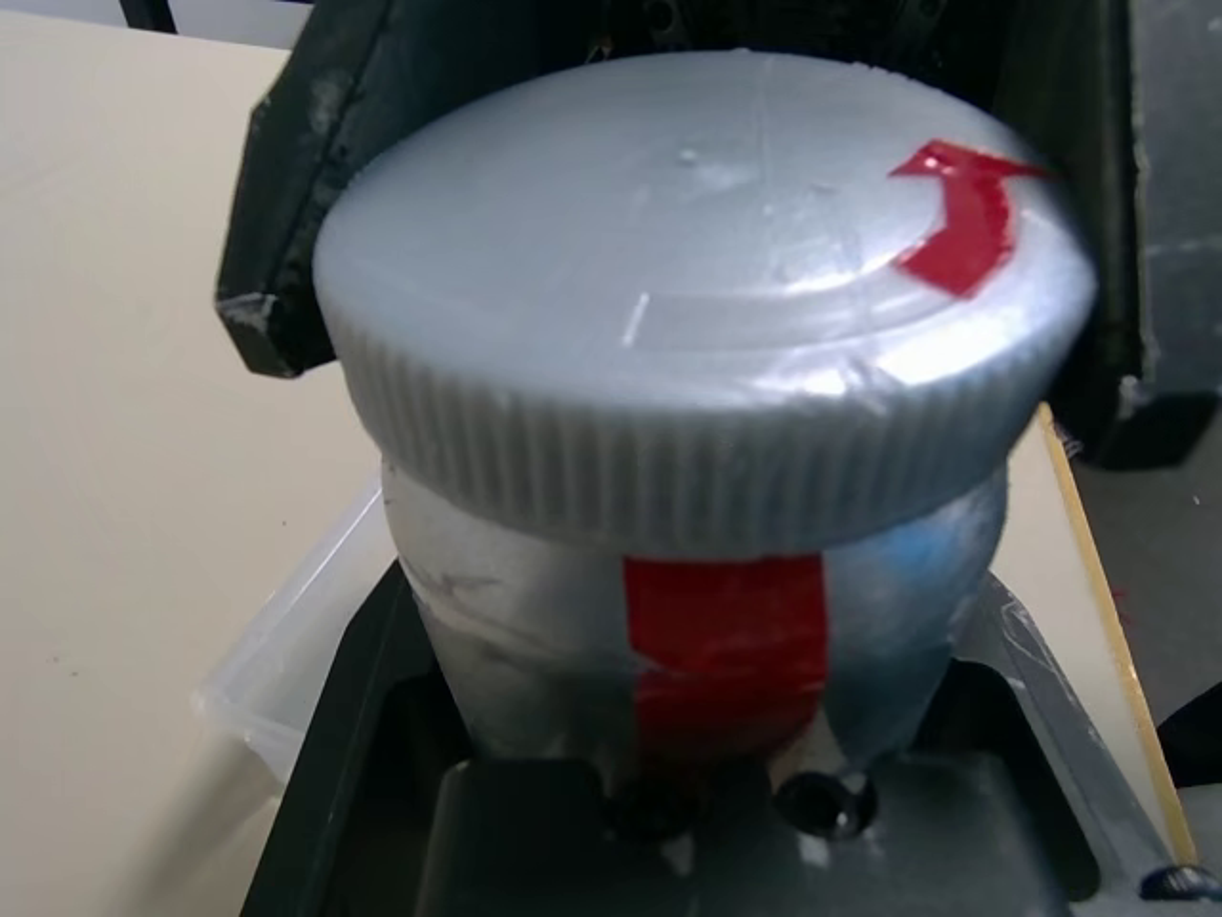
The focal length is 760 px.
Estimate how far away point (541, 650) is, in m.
0.065
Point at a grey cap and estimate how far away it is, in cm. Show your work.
Position in the image: (732, 304)
Edge pixels: (323, 304), (1089, 304)
Apparent size = 1089 - 323 = 766 px
Physical size ≈ 5.6 cm
Distance from the camera = focal length * physical size / apparent size = 760 * 5.6 / 766 = 5.6 cm
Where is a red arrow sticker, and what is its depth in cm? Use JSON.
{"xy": [957, 258], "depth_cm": 5.3}
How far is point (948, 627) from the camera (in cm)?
6.9
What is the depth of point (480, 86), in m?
0.086
